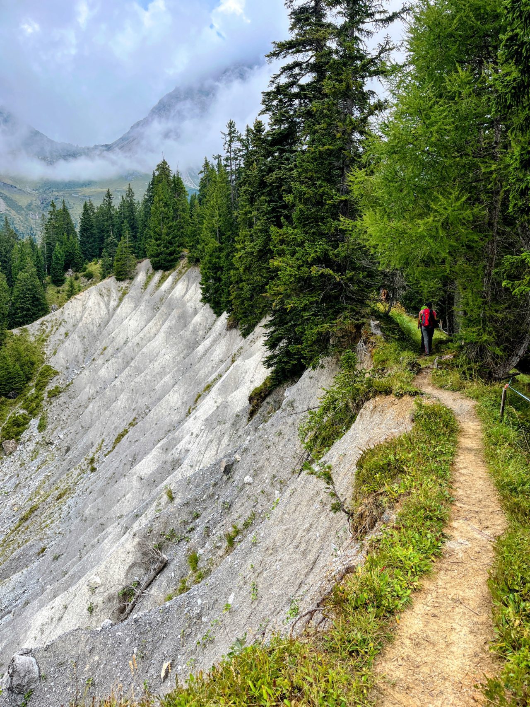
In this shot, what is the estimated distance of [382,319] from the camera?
51.6 ft

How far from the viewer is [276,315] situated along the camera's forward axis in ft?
64.0

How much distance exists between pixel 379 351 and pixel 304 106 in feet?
50.2

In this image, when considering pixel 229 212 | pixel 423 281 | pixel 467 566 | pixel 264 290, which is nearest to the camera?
pixel 467 566

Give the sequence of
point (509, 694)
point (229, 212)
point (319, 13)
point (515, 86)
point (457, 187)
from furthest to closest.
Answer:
point (229, 212) → point (319, 13) → point (457, 187) → point (515, 86) → point (509, 694)

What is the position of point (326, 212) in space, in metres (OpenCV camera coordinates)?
(2.50, -5.79, 14.76)

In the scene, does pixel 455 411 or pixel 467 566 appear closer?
pixel 467 566

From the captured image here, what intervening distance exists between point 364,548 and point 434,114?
33.3ft

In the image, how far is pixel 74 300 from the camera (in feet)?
223

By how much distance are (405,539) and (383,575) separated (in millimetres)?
726

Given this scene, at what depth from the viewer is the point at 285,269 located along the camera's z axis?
14992 millimetres

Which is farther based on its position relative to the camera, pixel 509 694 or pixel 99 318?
pixel 99 318

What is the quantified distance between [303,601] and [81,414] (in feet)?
171

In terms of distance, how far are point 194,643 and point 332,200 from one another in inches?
600

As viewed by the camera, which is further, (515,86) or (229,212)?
(229,212)

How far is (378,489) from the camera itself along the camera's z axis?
6.38 m

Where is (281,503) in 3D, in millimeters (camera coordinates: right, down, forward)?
(507, 4524, 10898)

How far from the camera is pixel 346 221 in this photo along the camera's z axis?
13.7m

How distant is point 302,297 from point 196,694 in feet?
42.4

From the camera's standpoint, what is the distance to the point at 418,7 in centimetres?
1042

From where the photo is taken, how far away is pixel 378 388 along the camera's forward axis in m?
10.6

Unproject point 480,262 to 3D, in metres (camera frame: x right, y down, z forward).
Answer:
(6.33, -2.66, 10.56)

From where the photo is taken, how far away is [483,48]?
1006 centimetres
